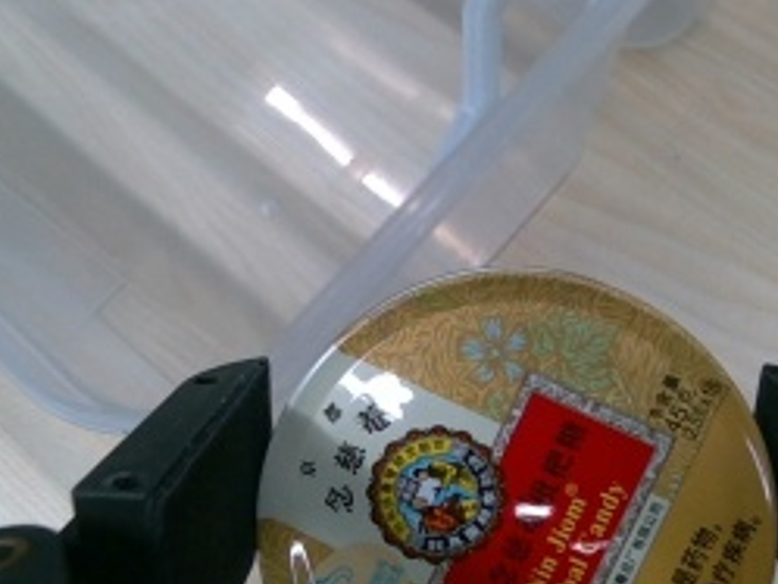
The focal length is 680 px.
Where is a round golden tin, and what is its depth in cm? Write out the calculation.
Position in the image: (520, 498)
Opposite edges: (260, 498), (773, 498)
Apparent size = 773 - 260 = 513 px
Real size ≈ 5.8 cm
Distance from the camera = focal length · real size / apparent size = 680 · 5.8 / 513 = 7.7 cm
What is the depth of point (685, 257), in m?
0.240
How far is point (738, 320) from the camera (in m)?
0.234
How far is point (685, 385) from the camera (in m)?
0.076
